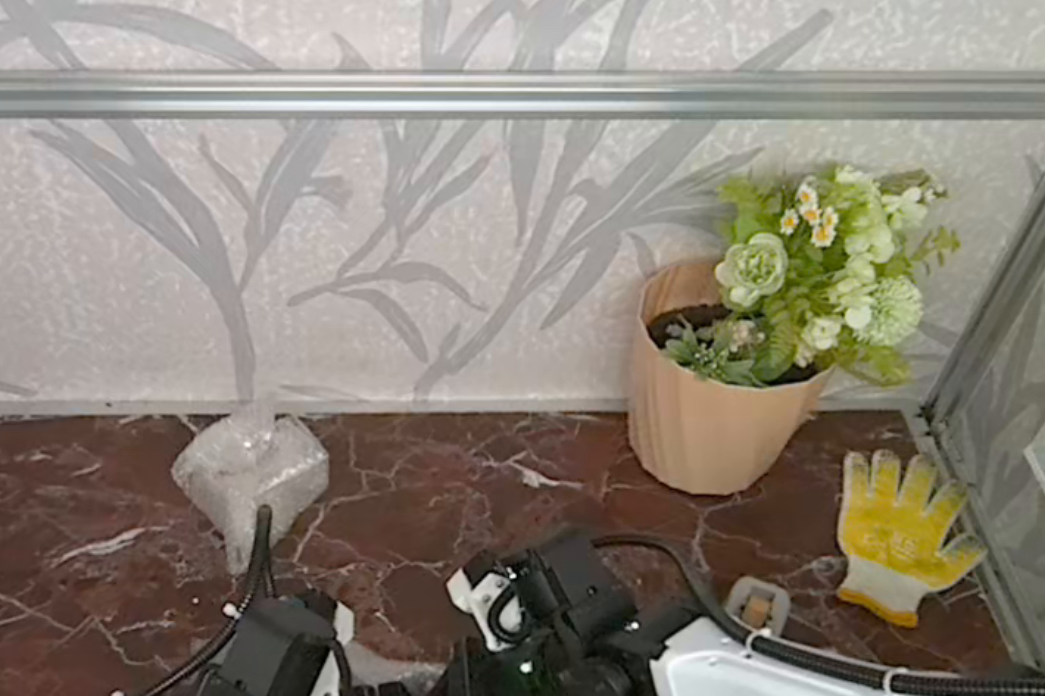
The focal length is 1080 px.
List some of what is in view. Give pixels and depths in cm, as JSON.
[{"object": "yellow work glove", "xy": [892, 536], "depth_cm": 111.4}, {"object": "terracotta flower pot", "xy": [676, 409], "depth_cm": 105.1}]
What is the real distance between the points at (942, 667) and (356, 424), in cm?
64.1
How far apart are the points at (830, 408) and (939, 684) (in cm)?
80.9
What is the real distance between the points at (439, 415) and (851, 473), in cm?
45.2
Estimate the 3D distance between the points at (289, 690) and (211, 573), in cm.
39.9
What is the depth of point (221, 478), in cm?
105.0
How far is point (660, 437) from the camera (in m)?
1.104
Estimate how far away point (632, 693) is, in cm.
68.8
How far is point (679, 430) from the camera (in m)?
1.075
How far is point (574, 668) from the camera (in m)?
0.718
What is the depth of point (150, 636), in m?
1.044
